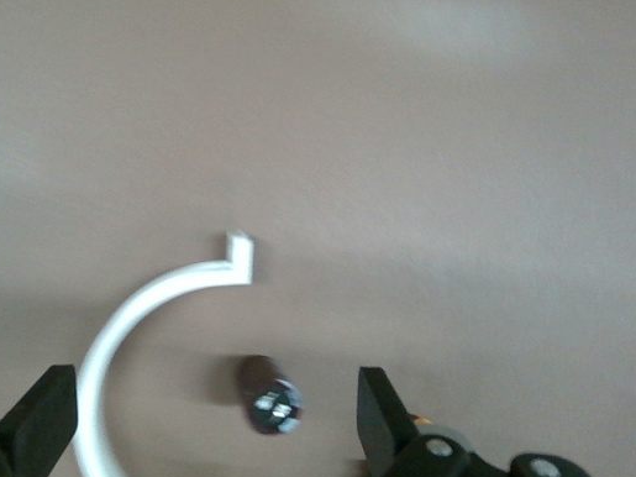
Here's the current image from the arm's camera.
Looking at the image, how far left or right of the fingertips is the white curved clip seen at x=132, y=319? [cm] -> left by 5.1
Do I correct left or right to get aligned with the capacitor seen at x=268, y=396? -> right
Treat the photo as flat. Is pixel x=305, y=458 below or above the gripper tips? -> below
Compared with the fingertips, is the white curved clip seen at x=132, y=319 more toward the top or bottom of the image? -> top
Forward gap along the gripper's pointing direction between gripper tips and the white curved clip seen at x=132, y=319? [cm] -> 9.3
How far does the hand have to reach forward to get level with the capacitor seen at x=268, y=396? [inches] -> 2.7
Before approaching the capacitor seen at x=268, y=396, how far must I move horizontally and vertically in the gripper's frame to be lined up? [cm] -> right by 2.1, then down by 3.4
